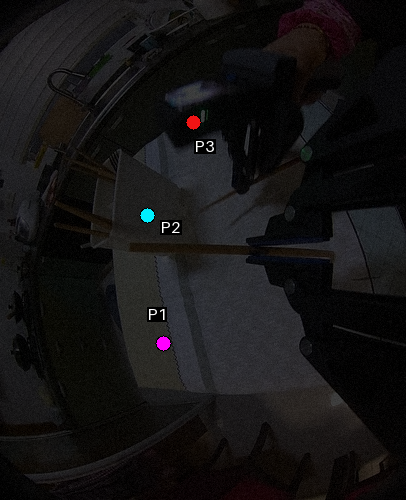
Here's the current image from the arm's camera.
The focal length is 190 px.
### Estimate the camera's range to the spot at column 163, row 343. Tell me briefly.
Estimated at 0.347 metres.

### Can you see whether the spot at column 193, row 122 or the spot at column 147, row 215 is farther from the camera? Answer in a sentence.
The farther one is the spot at column 147, row 215.

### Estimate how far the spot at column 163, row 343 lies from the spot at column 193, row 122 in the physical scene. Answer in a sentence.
I'd say 0.369 metres.

